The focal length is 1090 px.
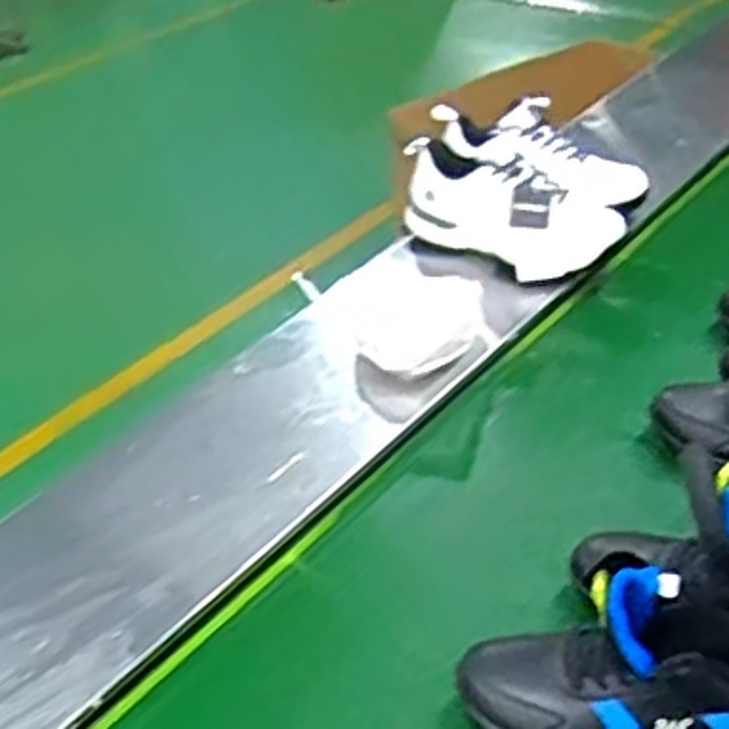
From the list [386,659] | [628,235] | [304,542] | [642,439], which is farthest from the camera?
[628,235]

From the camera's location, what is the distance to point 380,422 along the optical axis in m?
1.175

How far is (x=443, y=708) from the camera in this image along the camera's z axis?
89.5 centimetres

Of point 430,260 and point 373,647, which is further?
point 430,260

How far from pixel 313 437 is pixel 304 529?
0.399 ft

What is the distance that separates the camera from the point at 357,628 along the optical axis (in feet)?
3.174

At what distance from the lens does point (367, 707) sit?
2.935 feet

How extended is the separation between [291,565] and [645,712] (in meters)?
0.372

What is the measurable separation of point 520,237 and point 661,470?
16.14 inches

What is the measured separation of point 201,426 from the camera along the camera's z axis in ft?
3.905

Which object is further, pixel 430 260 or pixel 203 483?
pixel 430 260

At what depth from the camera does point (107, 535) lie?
1.055m

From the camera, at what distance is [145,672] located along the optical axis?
0.908m

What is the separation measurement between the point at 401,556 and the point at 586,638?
0.840 ft

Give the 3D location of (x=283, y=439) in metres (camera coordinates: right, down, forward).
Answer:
(-0.085, 0.080, 1.147)

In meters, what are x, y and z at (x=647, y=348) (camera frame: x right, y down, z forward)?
(0.349, -0.019, 1.336)

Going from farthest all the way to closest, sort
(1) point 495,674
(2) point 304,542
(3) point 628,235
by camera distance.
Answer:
(3) point 628,235, (2) point 304,542, (1) point 495,674

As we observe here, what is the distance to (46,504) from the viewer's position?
3.637 feet

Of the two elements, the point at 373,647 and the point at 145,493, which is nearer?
the point at 373,647

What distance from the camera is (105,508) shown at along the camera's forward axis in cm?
108.9

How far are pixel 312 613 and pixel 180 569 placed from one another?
0.132 metres

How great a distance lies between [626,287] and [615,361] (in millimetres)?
216

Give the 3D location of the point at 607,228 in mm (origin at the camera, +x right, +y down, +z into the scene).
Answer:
(312, -173, 1403)
